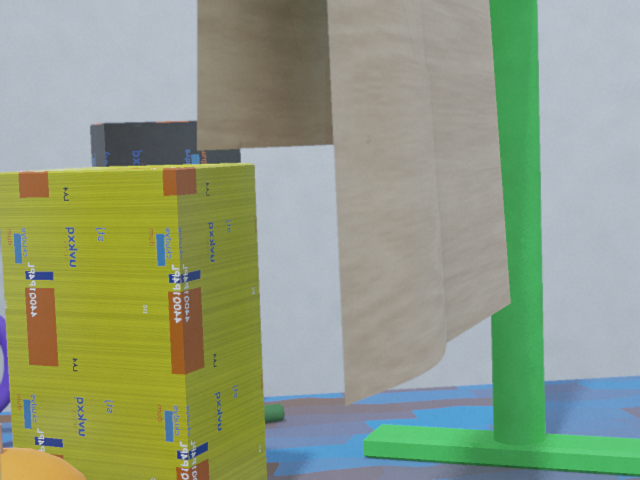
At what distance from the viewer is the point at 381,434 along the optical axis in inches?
23.73

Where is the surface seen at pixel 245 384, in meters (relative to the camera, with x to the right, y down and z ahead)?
(-0.032, 0.063, 0.492)

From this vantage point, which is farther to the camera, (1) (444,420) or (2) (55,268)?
(1) (444,420)

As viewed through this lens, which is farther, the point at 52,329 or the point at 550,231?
the point at 550,231

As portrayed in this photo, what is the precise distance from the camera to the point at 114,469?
18.34 inches

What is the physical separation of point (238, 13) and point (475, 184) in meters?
0.128

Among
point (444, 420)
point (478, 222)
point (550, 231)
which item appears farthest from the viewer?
point (550, 231)

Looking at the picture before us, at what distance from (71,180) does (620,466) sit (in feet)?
0.972

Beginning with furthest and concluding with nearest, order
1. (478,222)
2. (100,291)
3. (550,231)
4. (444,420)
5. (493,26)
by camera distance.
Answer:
(550,231), (444,420), (493,26), (100,291), (478,222)

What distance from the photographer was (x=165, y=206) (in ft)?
1.456

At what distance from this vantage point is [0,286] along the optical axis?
127.36 inches

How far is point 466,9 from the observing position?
0.398 m

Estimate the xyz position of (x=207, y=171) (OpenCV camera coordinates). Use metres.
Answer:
(-0.046, -0.028, 0.462)

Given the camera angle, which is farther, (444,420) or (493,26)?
(444,420)

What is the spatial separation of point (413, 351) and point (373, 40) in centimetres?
8.4

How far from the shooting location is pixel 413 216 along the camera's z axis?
1.036ft

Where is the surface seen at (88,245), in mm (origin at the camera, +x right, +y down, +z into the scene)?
(-94, 2, 461)

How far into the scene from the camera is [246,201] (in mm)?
492

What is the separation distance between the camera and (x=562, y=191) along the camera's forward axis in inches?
113.16

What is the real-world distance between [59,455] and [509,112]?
0.267m

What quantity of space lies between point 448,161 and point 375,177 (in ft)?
0.251

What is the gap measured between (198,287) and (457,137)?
13.5 centimetres

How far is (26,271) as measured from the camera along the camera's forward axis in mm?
476
